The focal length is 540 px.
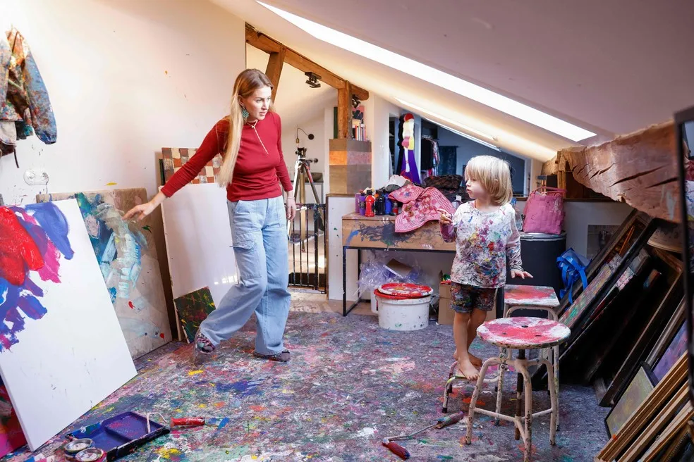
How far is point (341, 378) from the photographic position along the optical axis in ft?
9.10

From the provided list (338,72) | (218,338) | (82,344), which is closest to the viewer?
(82,344)

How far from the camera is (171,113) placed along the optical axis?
11.9 feet

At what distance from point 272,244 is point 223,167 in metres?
0.50

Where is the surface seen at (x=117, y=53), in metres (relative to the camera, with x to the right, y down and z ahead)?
(-1.31, -1.01, 3.10)

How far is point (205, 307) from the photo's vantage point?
3.52 m

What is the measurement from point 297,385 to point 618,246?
6.34 feet

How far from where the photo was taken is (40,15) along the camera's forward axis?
2557 millimetres

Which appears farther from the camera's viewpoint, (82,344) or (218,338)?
(218,338)

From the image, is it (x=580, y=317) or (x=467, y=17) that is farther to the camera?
(x=580, y=317)

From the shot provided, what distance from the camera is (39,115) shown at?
2.36 m

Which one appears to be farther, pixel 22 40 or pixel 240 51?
pixel 240 51

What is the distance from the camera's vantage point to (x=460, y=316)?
2525 mm

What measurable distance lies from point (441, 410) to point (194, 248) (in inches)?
75.0

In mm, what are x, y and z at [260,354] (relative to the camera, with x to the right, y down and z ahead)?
(-490, 701, 3086)

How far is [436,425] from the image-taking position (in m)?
2.24

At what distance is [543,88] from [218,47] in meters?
3.26

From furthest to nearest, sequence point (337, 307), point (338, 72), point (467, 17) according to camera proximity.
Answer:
point (338, 72), point (337, 307), point (467, 17)

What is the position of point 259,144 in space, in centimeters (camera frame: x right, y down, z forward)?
(-46, -46, 287)

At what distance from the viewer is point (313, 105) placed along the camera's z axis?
789cm

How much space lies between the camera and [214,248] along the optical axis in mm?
3688

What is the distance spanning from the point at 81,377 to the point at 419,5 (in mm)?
2151

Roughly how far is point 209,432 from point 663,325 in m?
1.86
